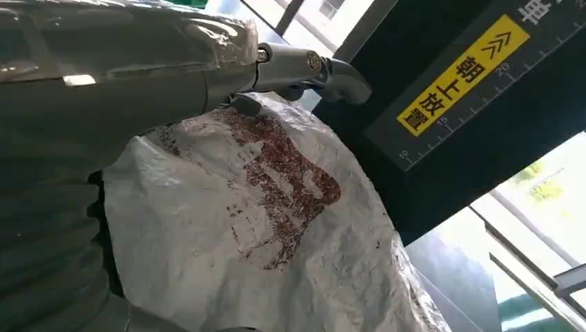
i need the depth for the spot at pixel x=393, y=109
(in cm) ~23.1 centimeters.
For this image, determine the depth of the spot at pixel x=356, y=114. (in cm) ~24.7 centimeters.
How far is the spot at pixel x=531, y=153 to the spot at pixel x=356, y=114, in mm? ~124 millimeters.
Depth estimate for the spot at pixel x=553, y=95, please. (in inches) ~7.1 inches.
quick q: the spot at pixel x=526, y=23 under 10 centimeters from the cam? No.
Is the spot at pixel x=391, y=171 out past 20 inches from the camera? No.
